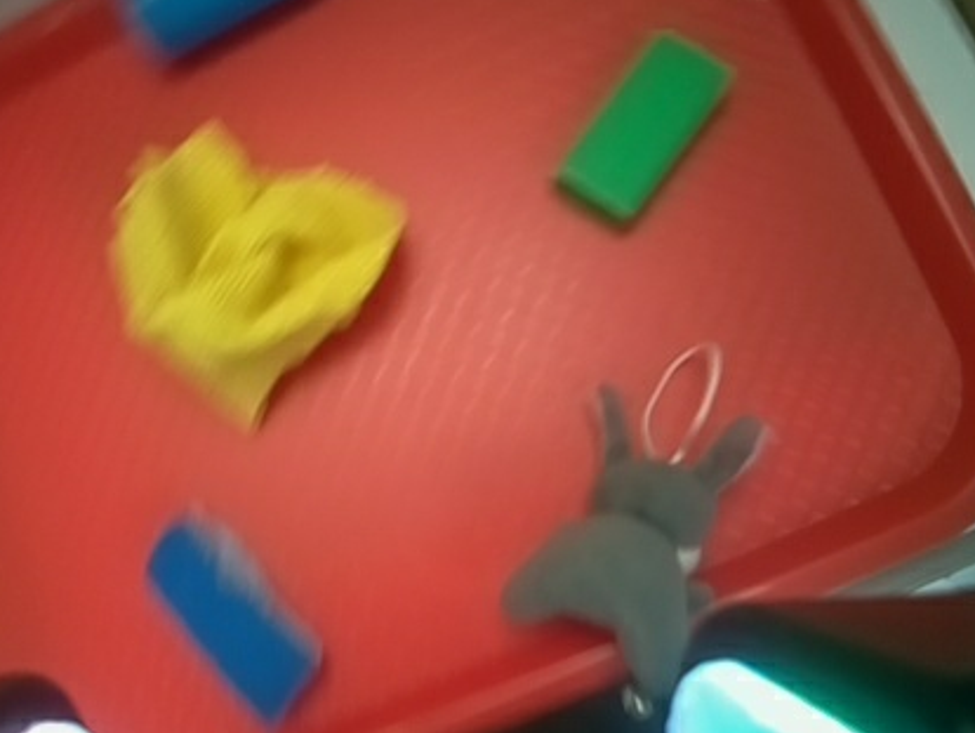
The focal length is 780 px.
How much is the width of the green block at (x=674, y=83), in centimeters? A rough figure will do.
Maybe 3 cm.

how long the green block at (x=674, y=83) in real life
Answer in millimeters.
Probably 65 mm.

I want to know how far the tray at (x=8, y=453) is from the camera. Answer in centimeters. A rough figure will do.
That's 30 cm.

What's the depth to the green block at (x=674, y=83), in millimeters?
Approximately 254 mm.

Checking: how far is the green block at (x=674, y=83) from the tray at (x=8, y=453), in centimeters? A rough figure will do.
About 28 cm apart.

